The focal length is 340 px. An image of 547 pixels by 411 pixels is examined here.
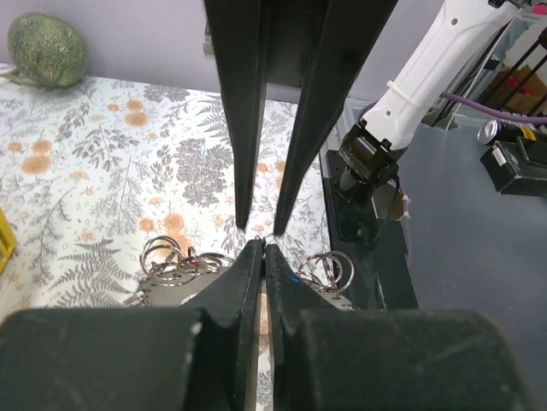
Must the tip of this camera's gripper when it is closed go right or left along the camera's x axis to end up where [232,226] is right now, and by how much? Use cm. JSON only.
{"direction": "left", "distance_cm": 5.1}

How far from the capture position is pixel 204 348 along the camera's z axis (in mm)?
34

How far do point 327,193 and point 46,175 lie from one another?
1.487 feet

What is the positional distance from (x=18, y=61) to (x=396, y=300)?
71.9 centimetres

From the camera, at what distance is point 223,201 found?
541mm

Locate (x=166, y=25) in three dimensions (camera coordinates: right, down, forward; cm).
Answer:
(-19.0, -34.5, 62.6)

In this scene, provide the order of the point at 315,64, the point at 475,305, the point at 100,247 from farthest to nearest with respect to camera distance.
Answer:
the point at 475,305, the point at 100,247, the point at 315,64

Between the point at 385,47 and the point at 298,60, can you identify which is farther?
the point at 385,47

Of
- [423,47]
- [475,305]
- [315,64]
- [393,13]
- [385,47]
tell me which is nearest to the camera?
[315,64]

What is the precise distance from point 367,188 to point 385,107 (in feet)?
0.467

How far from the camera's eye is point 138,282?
44.0cm

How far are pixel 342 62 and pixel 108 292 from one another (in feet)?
1.372

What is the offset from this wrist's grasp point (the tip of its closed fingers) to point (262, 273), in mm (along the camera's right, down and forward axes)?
(0, 4, -35)

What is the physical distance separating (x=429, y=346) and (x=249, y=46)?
0.107 meters

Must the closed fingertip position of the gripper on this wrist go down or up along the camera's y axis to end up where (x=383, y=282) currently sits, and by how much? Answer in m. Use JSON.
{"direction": "down", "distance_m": 0.094}

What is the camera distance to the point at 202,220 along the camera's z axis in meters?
0.515

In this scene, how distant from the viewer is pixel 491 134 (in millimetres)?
715

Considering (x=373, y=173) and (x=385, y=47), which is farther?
(x=385, y=47)

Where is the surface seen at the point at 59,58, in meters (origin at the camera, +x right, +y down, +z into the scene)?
(-0.350, -0.253, 0.559)

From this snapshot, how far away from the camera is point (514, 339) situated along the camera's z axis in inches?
19.22

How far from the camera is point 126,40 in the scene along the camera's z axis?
64.7 centimetres

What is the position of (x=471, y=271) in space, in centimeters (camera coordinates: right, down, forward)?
(33.6, 10.2, 54.6)

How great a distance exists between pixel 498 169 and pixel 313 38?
0.699 metres

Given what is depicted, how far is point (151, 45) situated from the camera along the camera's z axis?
657mm

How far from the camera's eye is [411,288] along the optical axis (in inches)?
19.91

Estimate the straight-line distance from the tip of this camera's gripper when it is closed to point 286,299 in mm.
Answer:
67

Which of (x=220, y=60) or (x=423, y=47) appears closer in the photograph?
(x=220, y=60)
